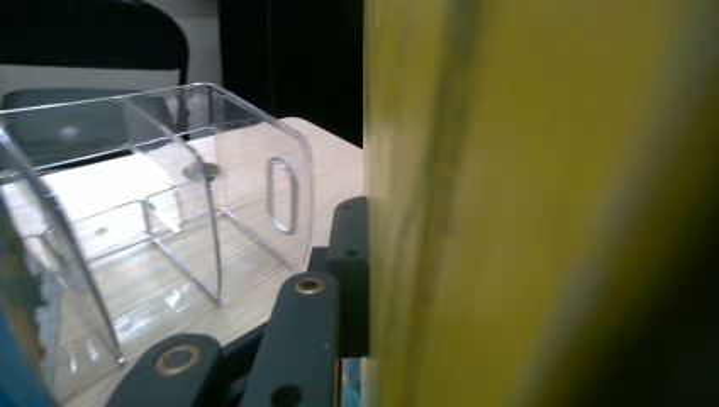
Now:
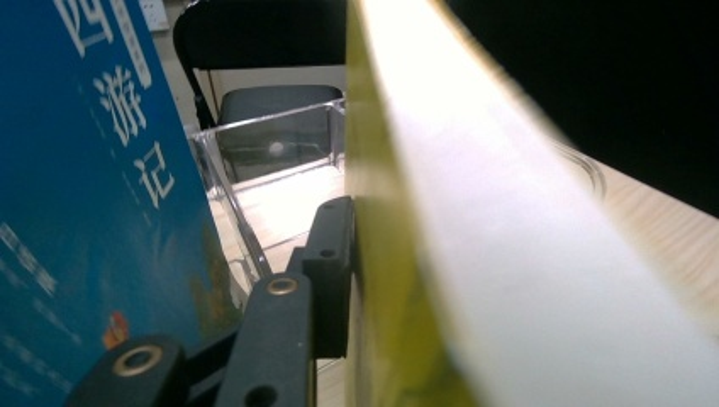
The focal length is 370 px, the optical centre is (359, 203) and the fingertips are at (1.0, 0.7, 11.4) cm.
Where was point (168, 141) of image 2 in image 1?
out of view
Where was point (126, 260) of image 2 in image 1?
out of view
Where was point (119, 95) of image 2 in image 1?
out of view
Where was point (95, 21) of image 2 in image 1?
out of view
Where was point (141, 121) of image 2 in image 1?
out of view
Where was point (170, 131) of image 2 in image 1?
out of view
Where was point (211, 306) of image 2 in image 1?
[4, 267]
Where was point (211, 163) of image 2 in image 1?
[1, 145]
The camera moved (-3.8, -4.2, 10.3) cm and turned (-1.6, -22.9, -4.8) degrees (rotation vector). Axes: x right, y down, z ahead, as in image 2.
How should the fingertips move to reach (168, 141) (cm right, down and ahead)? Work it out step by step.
In image 1: out of view, so can't triangulate
Depth ≈ 17.5 cm
Right of the camera = (x − centre x) × depth ÷ focal length = (168 − 359) × 17.5 ÷ 370 = -9.0 cm
Down from the camera = (y − centre y) × depth ÷ focal length = (141 − 203) × 17.5 ÷ 370 = -2.9 cm
Offset = (right, down, depth) − fingertips = (-9.0, -2.9, 17.5) − (1.0, 0.7, 11.4) = (-10.0, -3.6, 6.1) cm
Between the fingers? no
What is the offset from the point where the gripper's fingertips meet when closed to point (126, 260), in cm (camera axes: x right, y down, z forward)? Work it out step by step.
In image 1: out of view, so can't triangulate
Depth ≈ 12.9 cm
Right of the camera = (x − centre x) × depth ÷ focal length = (126 − 359) × 12.9 ÷ 370 = -8.1 cm
Down from the camera = (y − centre y) × depth ÷ focal length = (260 − 203) × 12.9 ÷ 370 = 2.0 cm
Offset = (right, down, depth) − fingertips = (-8.1, 2.0, 12.9) − (1.0, 0.7, 11.4) = (-9.1, 1.3, 1.5) cm
Between the fingers? no
